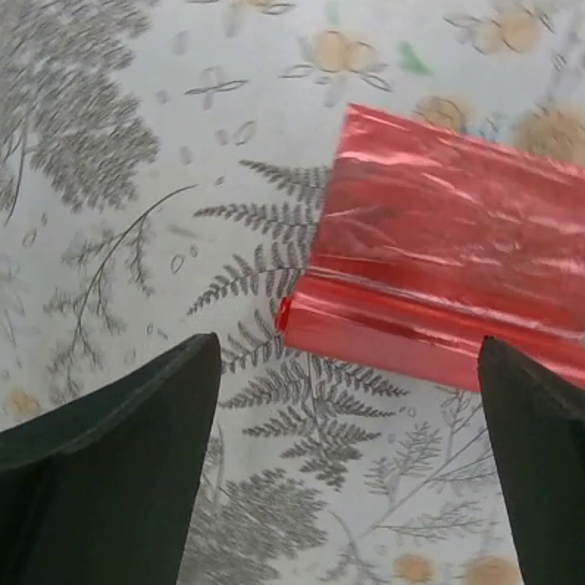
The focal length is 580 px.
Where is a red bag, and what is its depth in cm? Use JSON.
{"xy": [456, 238], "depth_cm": 21.5}
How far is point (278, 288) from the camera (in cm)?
22.9
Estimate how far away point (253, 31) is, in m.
0.19
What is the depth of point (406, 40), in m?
0.19
